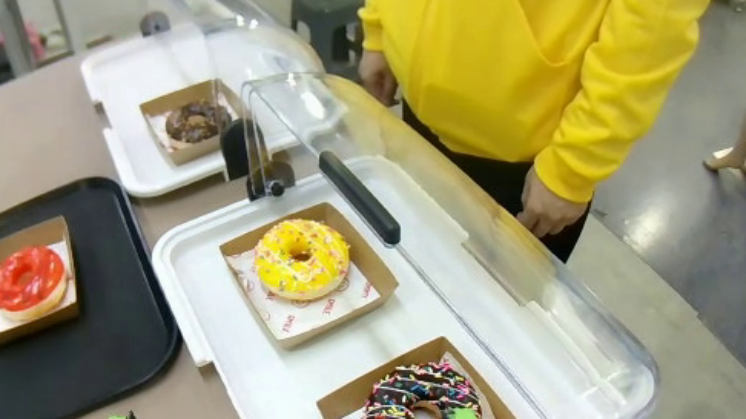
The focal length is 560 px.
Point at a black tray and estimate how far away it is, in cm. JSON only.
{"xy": [16, 390], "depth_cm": 49.2}
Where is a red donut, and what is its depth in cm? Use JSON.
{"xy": [29, 277], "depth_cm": 54.7}
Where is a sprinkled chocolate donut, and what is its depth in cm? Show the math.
Position in the image: (194, 123)
Edge pixels: (168, 131), (228, 111)
Size in pixels = sqrt((228 - 168)**2 + (131 - 111)**2) = 63 px
Real size ~ 8.7 cm
Depth = focal length * real size / size in pixels = 560 * 8.7 / 63 = 77.3 cm
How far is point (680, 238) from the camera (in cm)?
163.6
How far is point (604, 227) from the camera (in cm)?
166.4
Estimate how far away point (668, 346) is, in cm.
134.0
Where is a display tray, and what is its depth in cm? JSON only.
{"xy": [275, 384], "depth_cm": 48.5}
